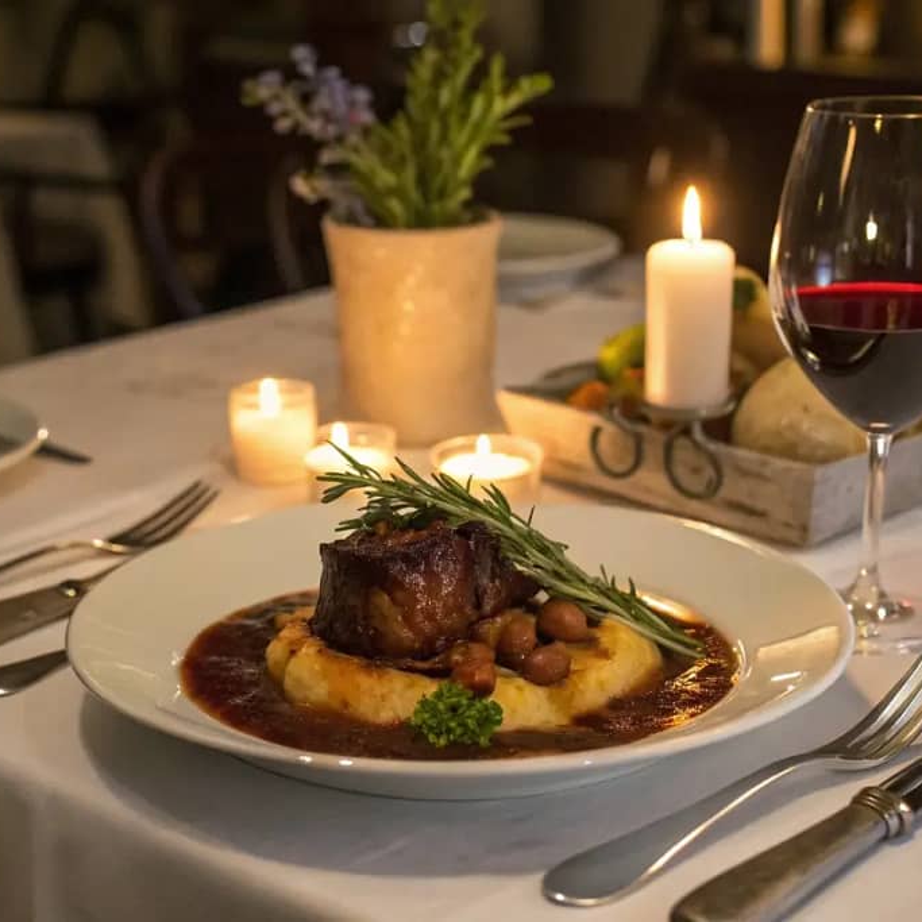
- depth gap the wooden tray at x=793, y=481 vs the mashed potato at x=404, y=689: 8.6 inches
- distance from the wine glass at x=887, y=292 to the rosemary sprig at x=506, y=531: 7.1 inches
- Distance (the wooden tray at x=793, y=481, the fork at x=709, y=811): 10.7 inches
